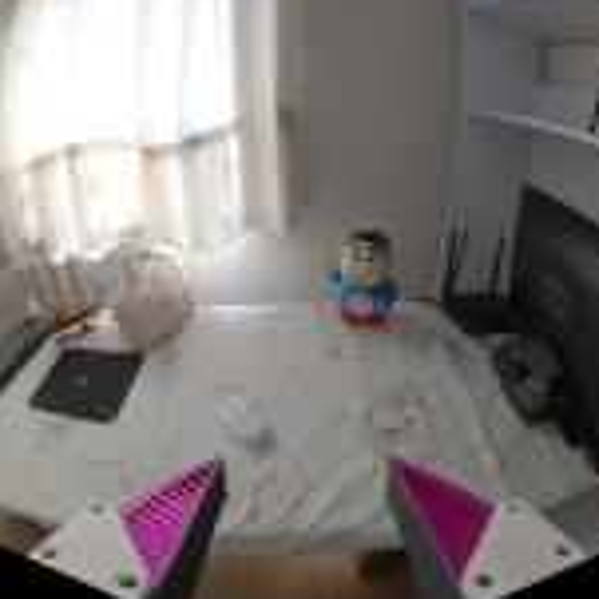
What depth would a depth sensor at the camera report for pixel (573,362) in centimetres? Just the number. -> 47.8
Tell me if pixel (466,359) is nearer to the camera than 100 cm. Answer yes or no. -> yes
How much more distant from the viewpoint is pixel (204,101) than pixel (132,474) in centimetres? Just the number. -> 28.5
Taking depth into account, what's the distance between pixel (573,362) and pixel (335,144) in centimetres? Just the number. -> 80.3
